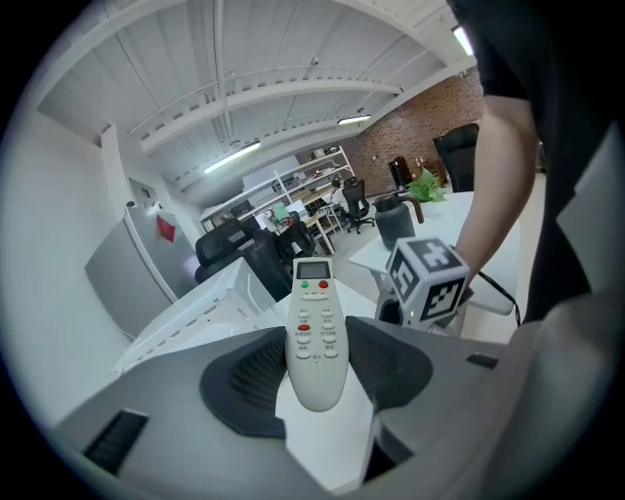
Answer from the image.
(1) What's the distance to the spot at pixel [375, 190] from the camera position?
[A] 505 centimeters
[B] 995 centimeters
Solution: [A] 505 centimeters
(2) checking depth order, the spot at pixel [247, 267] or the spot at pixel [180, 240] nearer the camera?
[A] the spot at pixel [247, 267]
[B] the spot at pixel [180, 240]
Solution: [A] the spot at pixel [247, 267]
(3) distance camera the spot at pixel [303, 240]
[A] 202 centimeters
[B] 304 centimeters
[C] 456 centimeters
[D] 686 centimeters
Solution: [A] 202 centimeters
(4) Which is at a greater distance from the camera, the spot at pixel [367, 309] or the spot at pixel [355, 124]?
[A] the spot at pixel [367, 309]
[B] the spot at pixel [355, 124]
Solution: [B] the spot at pixel [355, 124]
